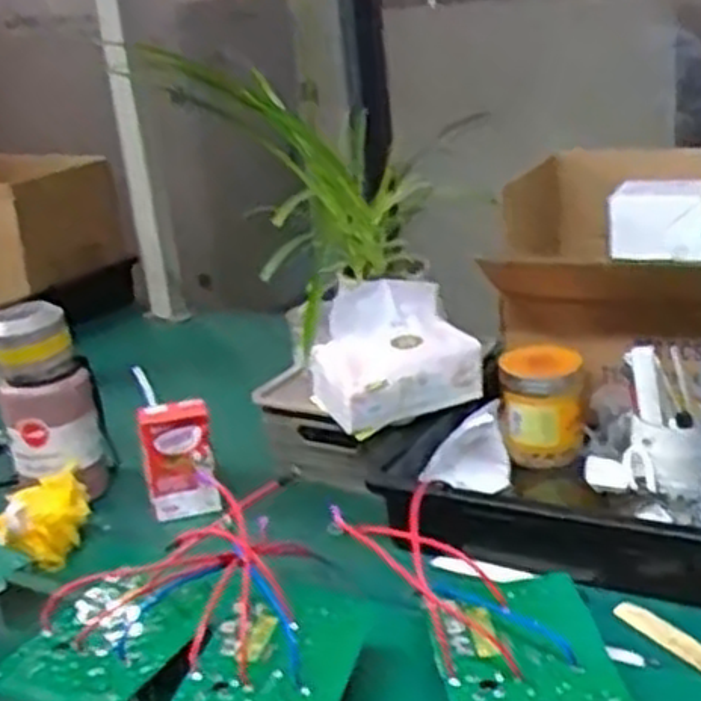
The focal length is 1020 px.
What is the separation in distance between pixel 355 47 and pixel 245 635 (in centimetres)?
88.5

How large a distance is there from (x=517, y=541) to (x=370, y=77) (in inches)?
32.75

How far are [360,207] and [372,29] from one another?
0.46m

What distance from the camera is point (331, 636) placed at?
746 millimetres

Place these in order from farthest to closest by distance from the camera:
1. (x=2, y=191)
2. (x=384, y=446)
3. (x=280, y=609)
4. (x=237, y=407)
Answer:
(x=2, y=191)
(x=237, y=407)
(x=384, y=446)
(x=280, y=609)

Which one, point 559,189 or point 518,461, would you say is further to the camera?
point 559,189

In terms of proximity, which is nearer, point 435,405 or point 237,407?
point 435,405

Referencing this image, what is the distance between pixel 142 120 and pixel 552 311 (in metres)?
0.70

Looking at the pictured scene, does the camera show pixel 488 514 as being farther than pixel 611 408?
No

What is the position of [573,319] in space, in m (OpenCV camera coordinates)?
(0.255, -0.035, 1.158)

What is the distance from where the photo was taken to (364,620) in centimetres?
78.4

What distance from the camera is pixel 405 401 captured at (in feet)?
3.25

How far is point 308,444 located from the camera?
43.41 inches

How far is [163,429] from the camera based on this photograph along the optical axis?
1.06 meters

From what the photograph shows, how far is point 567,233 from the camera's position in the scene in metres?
1.29

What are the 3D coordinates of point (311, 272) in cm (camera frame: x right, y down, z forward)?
(-4.3, -8.7, 113.8)

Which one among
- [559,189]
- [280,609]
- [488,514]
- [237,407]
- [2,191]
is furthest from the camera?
[2,191]

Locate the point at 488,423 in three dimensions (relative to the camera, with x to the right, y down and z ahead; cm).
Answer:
(14.0, 7.4, 102.7)

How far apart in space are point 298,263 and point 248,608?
0.45 metres

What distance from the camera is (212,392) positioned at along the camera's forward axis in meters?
1.42

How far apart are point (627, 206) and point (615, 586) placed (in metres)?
0.49

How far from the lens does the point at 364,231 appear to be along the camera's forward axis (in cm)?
110.8

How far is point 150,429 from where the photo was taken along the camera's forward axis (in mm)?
1055
